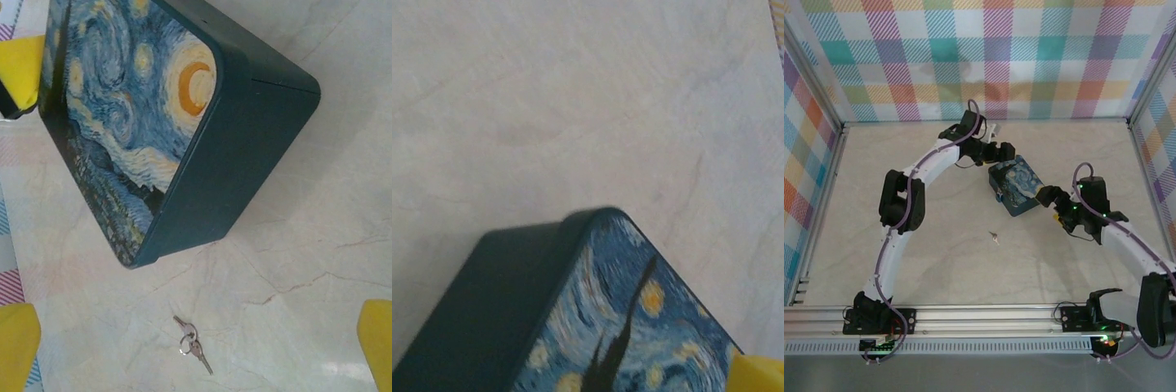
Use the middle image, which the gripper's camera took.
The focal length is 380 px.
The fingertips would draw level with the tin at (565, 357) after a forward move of 0.5 inches.
